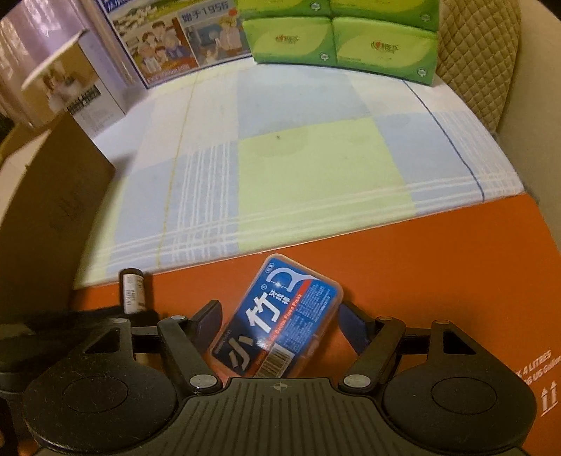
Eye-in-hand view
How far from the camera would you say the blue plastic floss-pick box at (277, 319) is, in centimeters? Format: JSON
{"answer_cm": 15.1}
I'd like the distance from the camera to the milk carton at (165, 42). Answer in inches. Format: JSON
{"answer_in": 12.3}
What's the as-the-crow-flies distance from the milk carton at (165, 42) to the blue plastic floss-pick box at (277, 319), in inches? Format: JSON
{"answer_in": 17.9}
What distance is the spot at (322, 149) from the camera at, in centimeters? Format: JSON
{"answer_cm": 24.0}
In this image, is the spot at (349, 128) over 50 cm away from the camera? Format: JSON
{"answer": false}
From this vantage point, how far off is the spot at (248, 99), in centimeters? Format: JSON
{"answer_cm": 30.1}
